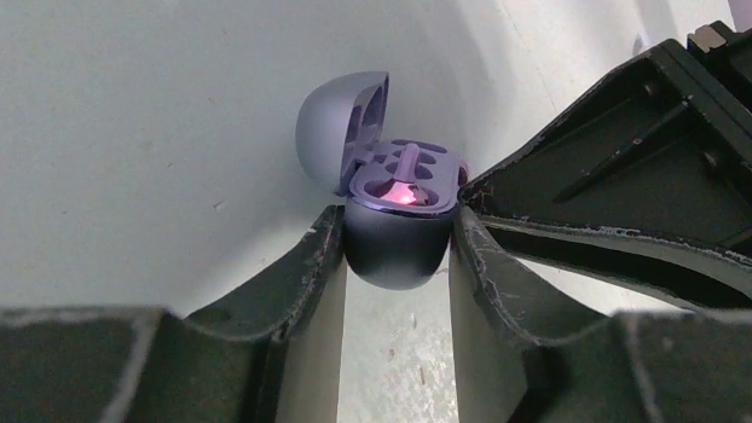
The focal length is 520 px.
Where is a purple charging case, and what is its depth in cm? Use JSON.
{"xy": [399, 210], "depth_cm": 12.1}
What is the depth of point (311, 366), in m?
0.090
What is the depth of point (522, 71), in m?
0.253
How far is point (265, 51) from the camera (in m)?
0.154
